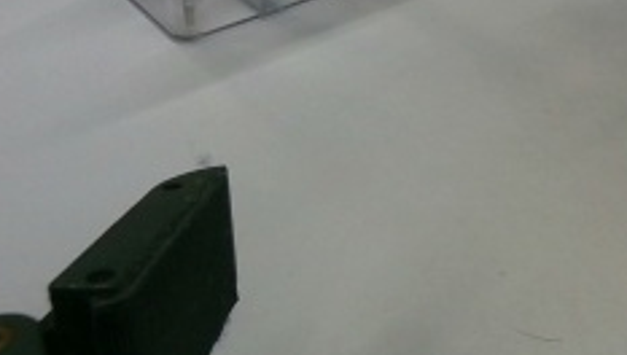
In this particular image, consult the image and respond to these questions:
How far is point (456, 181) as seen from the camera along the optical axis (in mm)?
212

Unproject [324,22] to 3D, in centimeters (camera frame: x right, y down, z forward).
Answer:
(0.6, -7.3, 27.5)

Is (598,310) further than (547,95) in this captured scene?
No

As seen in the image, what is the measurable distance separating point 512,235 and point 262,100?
108 millimetres

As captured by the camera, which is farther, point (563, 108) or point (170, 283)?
point (563, 108)

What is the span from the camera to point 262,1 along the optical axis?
0.869 feet

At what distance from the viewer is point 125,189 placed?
0.648 feet

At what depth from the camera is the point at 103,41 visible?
0.25 metres

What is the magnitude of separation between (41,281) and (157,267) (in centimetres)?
11.5

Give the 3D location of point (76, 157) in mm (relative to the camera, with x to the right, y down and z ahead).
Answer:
(-77, -7, 205)

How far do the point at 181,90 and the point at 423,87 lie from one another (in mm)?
99

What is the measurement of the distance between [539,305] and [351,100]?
0.11 m

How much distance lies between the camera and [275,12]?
277 mm

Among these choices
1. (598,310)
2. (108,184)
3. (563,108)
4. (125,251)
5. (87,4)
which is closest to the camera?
(125,251)

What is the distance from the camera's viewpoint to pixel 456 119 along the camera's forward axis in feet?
0.77

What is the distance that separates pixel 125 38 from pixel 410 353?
17.3 centimetres

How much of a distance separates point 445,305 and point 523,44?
162 millimetres

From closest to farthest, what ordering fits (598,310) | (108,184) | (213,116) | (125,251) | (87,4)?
(125,251) < (598,310) < (108,184) < (213,116) < (87,4)

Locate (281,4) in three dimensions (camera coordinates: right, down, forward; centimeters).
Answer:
(-1.4, -8.1, 27.4)

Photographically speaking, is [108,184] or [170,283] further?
[108,184]

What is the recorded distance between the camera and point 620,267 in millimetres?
189

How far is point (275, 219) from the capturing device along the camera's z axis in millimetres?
194

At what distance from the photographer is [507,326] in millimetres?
172
